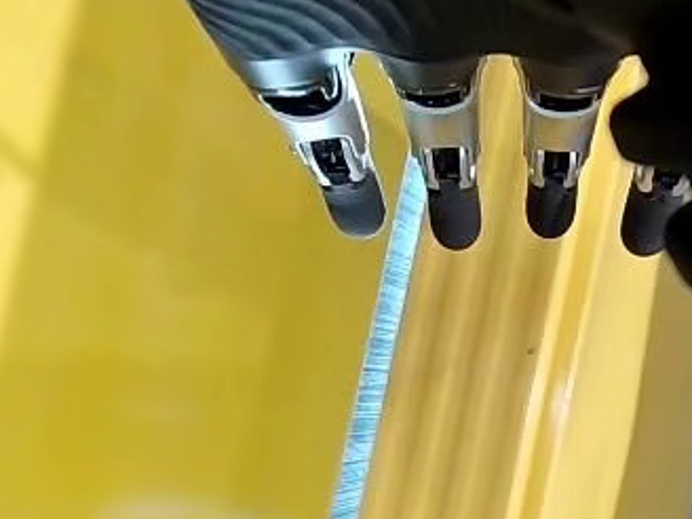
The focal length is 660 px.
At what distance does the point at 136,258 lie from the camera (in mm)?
365

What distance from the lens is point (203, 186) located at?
40.3 cm

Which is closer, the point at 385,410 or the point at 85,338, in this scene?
the point at 385,410

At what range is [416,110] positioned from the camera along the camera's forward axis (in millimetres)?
132

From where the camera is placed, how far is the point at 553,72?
0.12 meters

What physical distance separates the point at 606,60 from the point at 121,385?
0.31 meters

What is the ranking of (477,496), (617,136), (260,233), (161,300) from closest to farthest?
1. (617,136)
2. (477,496)
3. (161,300)
4. (260,233)

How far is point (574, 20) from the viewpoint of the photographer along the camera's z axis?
0.07 m

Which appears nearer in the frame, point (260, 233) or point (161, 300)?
point (161, 300)

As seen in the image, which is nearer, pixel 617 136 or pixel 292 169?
pixel 617 136

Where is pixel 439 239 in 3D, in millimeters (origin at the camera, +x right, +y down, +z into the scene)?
(23, -5, 162)

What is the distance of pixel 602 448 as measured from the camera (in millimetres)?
205

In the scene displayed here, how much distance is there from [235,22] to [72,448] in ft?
0.96

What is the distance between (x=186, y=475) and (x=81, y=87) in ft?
0.69

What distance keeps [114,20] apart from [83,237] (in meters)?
0.10

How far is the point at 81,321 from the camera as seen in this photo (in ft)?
1.12

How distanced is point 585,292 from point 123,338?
262mm

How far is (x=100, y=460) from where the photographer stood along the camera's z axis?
1.155 feet

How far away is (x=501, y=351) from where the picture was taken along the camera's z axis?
0.16 m

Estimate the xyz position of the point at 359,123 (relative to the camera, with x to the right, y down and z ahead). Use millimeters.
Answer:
(3, -25, 134)

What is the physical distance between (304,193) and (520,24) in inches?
15.67

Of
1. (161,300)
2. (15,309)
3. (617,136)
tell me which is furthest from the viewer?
(161,300)

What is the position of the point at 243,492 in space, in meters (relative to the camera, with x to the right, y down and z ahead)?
(-0.068, 0.155, 0.446)
